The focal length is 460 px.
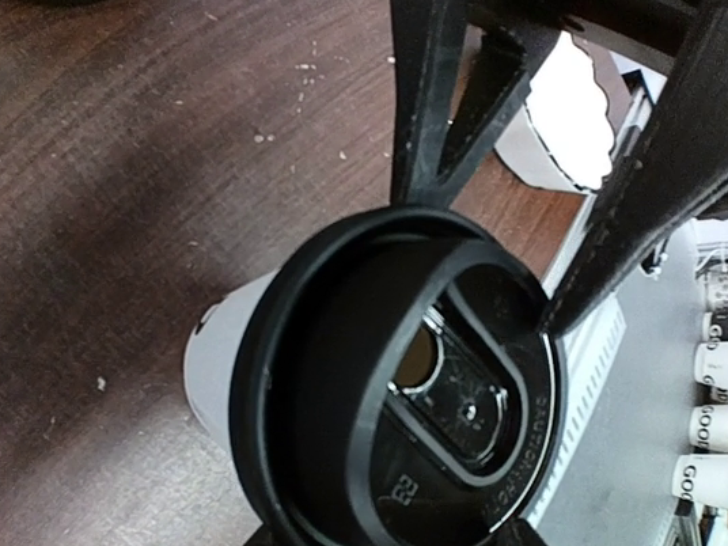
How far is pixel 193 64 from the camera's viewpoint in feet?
0.569

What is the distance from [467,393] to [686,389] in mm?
627

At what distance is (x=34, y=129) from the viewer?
5.32 inches

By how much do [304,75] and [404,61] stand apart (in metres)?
0.127

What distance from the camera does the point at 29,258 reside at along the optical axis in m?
0.133

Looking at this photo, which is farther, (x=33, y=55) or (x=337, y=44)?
(x=337, y=44)

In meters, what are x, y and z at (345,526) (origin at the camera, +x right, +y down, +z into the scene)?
(-0.003, 0.039, 0.064)

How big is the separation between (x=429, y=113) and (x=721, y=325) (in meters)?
0.719

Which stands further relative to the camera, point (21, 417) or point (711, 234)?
point (711, 234)

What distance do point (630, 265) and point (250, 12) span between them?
19.7cm

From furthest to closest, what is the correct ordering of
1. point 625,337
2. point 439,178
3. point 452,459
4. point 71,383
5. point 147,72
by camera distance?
1. point 625,337
2. point 147,72
3. point 71,383
4. point 439,178
5. point 452,459

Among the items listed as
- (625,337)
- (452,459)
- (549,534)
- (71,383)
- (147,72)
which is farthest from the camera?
(625,337)

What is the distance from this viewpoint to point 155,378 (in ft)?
0.515

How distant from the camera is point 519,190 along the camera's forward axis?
0.296m

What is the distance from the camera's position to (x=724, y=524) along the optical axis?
0.606m

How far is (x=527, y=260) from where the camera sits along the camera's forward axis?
29.5 cm

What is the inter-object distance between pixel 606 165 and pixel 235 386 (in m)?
0.320

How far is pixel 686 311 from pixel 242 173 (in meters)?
0.605

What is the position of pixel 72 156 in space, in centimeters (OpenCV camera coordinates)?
(-10.9, -4.5, 14.4)

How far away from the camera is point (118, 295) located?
0.498ft

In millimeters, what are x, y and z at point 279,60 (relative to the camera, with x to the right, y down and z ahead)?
(-40, -100, 198)

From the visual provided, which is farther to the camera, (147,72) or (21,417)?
(147,72)

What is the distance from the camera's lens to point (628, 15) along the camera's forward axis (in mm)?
91
